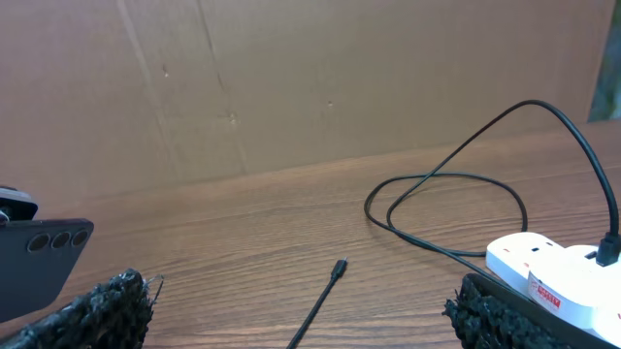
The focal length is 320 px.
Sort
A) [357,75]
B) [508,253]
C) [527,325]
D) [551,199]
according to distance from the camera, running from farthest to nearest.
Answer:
[357,75]
[551,199]
[508,253]
[527,325]

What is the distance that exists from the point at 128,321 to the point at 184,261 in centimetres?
37.3

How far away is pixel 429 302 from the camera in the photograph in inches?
11.76

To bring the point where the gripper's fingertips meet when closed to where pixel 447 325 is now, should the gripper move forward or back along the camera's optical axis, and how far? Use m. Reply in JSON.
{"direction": "forward", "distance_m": 0.179}

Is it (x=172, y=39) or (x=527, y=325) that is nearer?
(x=527, y=325)

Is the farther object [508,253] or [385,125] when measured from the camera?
[385,125]

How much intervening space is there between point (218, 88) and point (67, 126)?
330 mm

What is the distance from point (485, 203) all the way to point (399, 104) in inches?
9.76

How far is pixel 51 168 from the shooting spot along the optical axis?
673 millimetres

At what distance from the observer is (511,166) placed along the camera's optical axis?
49.6 centimetres

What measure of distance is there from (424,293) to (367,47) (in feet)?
1.366

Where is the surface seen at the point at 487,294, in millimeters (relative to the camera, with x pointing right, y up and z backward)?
(46, -31, -80)

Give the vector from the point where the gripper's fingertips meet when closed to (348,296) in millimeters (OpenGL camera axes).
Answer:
(43, -92, -228)

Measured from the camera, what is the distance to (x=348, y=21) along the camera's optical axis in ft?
1.754

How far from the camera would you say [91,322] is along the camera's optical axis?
0.225 feet

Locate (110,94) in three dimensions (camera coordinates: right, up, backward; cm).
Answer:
(-38.2, 15.3, -60.4)

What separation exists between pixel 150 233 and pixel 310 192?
10.58 inches

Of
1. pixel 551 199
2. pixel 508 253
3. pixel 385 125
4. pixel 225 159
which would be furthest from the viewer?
pixel 225 159

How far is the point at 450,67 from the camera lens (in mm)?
558

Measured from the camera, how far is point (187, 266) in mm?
416

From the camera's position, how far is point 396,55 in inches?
21.81

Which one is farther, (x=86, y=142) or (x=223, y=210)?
(x=86, y=142)

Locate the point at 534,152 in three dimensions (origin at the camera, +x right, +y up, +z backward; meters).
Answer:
(0.378, 0.034, -0.520)

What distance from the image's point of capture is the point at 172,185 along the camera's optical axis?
0.678m

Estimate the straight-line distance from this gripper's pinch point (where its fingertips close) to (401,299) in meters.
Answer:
0.248

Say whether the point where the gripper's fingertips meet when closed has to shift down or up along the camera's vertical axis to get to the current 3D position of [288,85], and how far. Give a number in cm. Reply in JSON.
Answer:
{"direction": "up", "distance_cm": 19.7}

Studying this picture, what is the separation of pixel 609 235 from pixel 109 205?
75.4 centimetres
